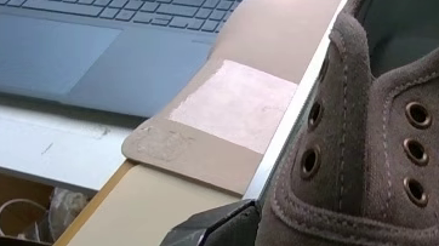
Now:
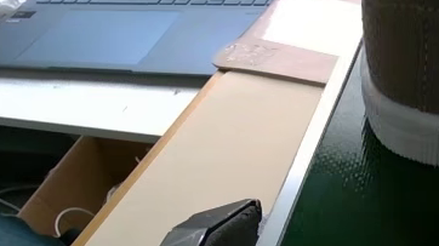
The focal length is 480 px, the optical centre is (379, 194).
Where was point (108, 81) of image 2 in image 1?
[32, 112]
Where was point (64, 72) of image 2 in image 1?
out of view
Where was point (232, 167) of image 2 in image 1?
out of view
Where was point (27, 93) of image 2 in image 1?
out of view
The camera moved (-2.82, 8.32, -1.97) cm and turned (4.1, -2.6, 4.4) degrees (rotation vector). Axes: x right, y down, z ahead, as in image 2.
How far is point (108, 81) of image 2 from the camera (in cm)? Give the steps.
Same point in image 1: (32, 112)
Lens distortion: too large to triangulate
Estimated depth ≈ 42.3 cm
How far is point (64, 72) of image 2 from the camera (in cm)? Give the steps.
Same point in image 1: out of view, so can't triangulate
Estimated depth ≈ 43.6 cm
